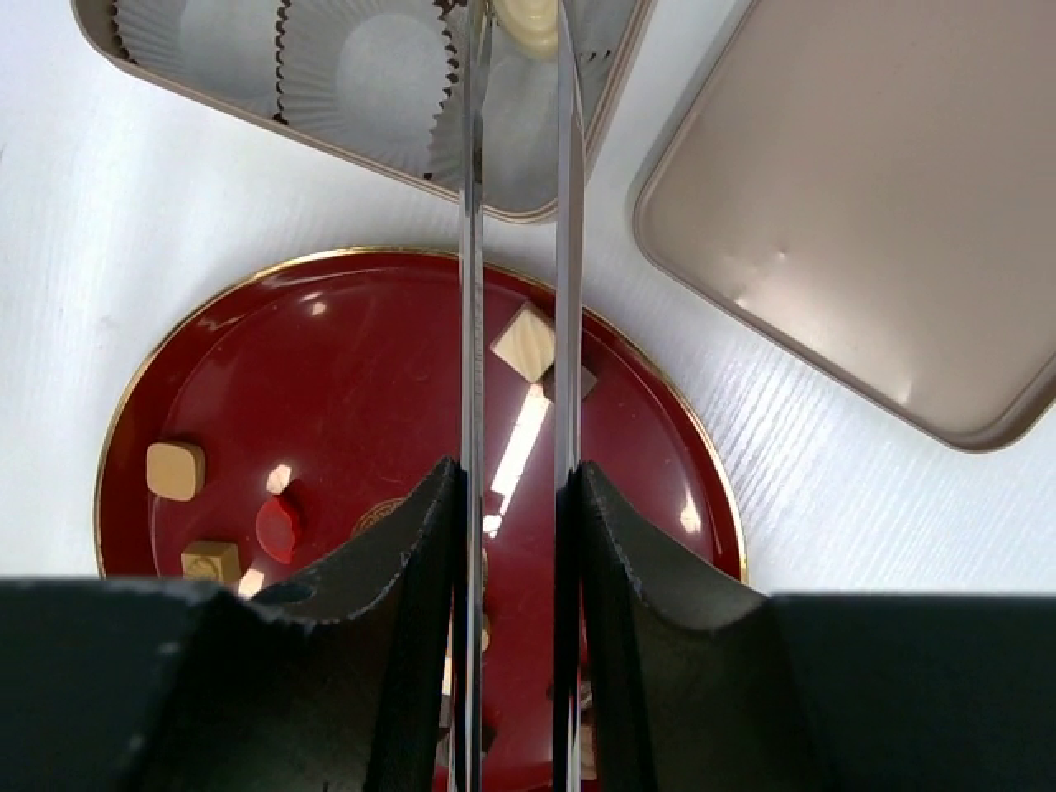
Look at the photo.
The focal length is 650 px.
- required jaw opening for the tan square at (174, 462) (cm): 2.7
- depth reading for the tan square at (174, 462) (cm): 30.1
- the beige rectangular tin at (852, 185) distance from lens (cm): 25.3
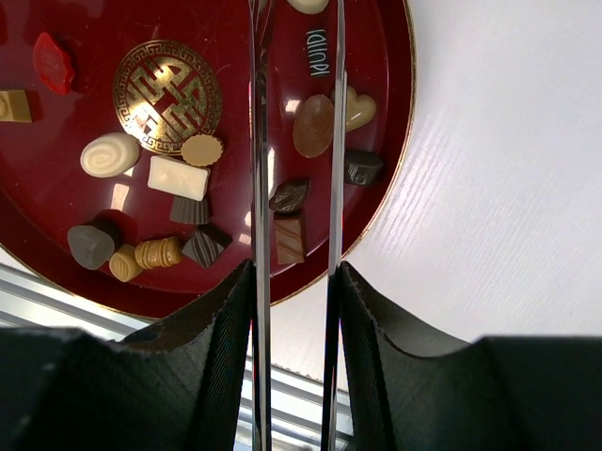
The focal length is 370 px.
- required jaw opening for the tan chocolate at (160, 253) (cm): 1.9
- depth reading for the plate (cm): 25.8
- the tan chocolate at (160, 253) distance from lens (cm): 25.4
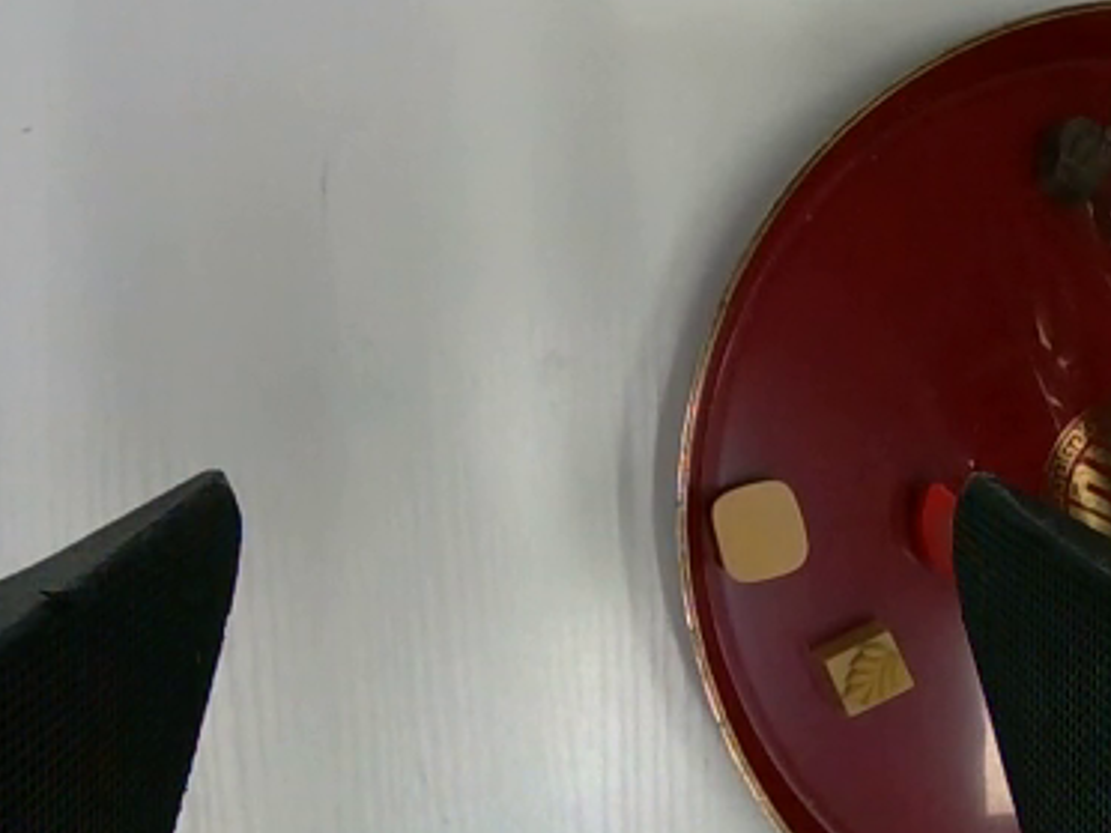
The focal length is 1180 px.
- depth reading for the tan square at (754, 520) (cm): 33.6
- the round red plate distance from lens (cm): 35.5
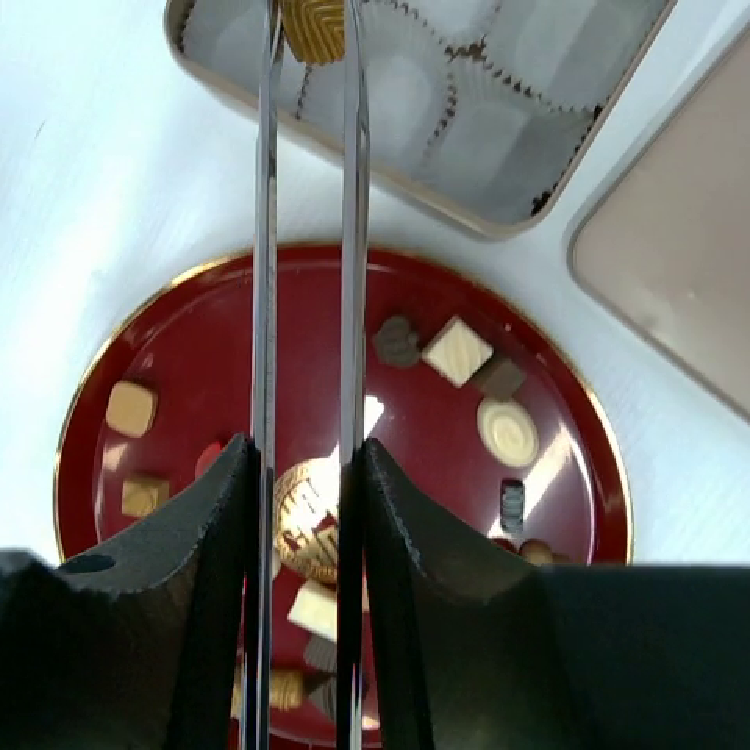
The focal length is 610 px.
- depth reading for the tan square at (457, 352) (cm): 29.6
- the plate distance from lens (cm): 33.3
